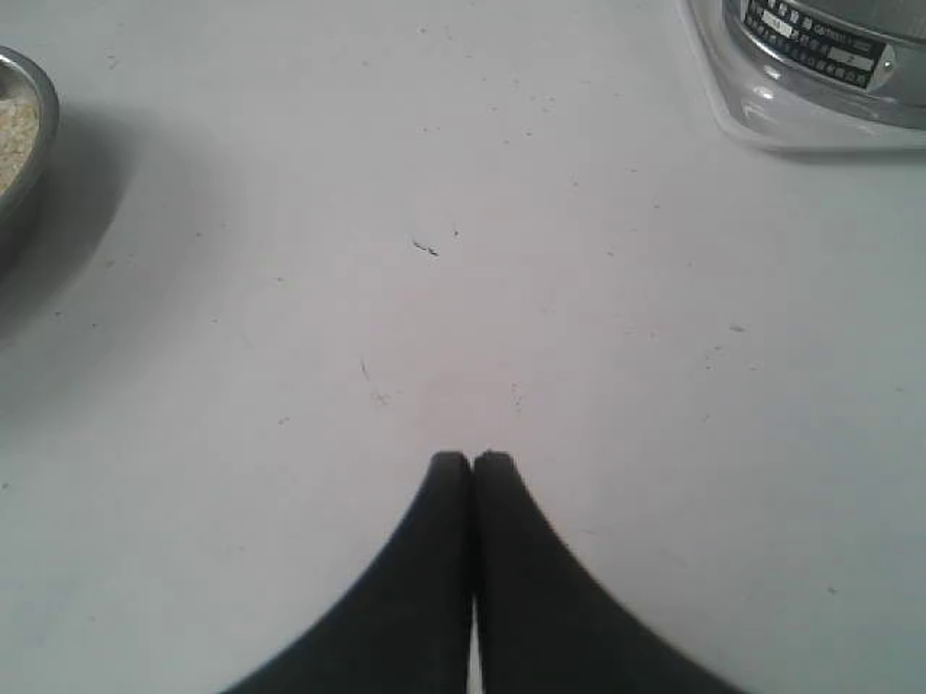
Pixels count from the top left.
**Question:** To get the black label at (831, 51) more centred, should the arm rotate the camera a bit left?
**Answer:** no

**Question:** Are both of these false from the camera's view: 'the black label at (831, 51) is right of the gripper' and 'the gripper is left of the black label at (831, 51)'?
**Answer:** no

